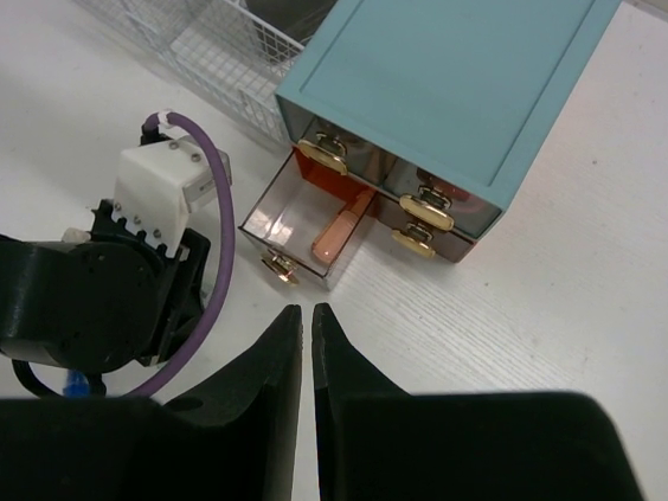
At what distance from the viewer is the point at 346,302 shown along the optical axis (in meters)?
0.410

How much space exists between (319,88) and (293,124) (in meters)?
0.039

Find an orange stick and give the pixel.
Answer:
(340, 233)

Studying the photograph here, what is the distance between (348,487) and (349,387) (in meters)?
0.053

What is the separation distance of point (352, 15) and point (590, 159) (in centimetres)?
26.4

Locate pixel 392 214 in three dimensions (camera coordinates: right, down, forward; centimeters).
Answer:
(4.8, -2.9, 38.5)

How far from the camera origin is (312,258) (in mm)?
421

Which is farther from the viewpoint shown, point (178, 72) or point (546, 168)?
point (178, 72)

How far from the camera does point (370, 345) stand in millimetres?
400

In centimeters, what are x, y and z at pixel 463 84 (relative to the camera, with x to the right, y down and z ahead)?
(8.1, -10.4, 29.4)

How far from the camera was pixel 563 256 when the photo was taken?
0.410 meters

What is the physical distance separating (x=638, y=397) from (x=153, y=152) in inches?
16.08

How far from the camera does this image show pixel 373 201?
0.382 m

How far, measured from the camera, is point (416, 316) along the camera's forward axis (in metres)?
0.403

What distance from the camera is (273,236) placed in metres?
0.431

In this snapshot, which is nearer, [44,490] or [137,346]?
[44,490]

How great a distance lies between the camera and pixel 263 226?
1.420ft

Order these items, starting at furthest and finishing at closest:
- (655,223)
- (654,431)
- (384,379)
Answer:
(655,223) → (654,431) → (384,379)
